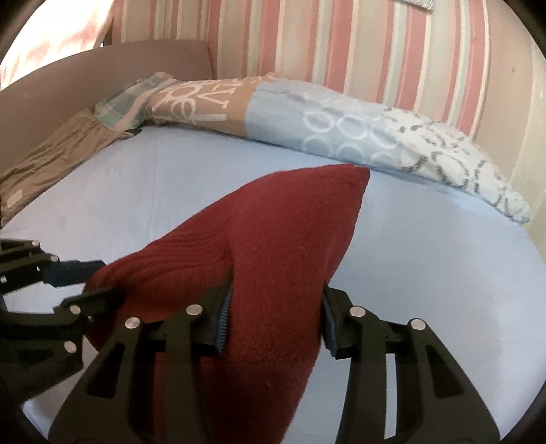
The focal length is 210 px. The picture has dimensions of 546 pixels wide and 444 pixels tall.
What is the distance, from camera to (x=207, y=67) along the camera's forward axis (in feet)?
4.508

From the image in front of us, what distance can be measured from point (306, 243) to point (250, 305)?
43mm

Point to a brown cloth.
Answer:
(51, 157)

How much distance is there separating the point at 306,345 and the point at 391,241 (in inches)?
12.83

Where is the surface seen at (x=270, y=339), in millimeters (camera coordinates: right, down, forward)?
(-1, 49, 75)

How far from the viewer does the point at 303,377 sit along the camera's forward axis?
0.073m

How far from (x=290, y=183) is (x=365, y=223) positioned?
0.897 ft

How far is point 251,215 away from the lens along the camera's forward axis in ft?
0.431

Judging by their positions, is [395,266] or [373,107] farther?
[373,107]

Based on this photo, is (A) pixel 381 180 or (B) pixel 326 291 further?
(A) pixel 381 180

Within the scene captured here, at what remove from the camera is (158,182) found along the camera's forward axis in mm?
442

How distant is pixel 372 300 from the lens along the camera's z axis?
9.72 inches

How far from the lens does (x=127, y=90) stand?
2.660 feet

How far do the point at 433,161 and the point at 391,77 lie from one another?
3.371 feet

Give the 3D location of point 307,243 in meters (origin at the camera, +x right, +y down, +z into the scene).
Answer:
(0.018, 0.013, 0.108)

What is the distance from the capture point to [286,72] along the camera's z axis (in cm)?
129.7

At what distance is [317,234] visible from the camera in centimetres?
11.3

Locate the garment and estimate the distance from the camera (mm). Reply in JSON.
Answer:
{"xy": [290, 222], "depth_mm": 120}

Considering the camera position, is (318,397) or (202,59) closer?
(318,397)
